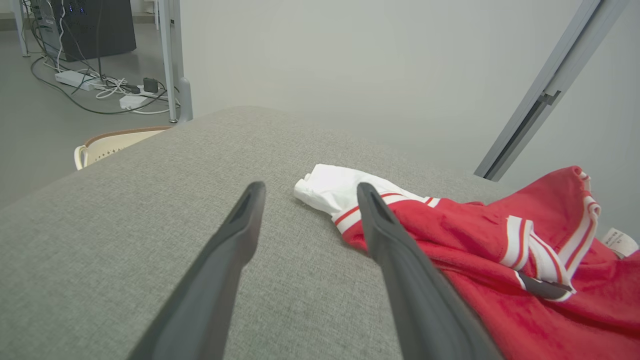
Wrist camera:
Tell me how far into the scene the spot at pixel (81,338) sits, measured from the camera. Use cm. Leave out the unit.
13.2

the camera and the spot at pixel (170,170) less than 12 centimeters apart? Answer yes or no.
No.

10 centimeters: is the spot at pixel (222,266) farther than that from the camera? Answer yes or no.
No.

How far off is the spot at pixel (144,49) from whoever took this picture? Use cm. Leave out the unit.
175.4

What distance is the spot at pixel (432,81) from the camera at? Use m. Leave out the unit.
0.624

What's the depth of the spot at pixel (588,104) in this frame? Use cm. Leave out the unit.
53.5

